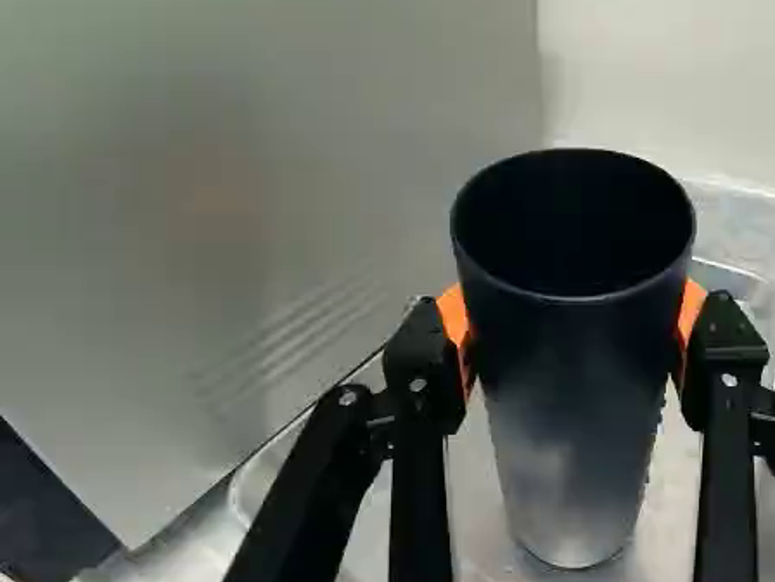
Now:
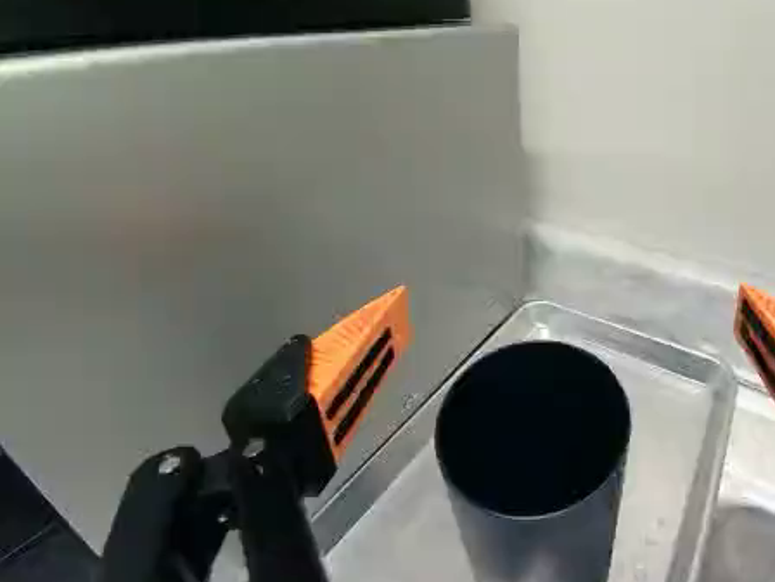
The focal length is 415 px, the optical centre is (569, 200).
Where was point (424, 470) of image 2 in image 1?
hidden
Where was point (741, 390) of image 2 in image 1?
out of view
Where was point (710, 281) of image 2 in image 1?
[744, 188]
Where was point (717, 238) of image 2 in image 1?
[759, 141]
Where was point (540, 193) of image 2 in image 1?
[556, 103]
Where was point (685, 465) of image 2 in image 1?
hidden
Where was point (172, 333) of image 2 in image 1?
[93, 125]
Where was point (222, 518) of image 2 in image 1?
on the gripper
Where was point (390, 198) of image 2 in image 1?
[384, 36]
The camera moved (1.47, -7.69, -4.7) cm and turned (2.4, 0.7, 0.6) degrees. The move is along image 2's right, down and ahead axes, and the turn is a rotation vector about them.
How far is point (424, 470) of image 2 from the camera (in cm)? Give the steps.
Same point in image 1: hidden, so can't triangulate
Depth by eye ≈ 33.2 cm
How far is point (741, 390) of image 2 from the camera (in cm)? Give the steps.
Same point in image 1: out of view, so can't triangulate
Depth by eye ≈ 40.4 cm
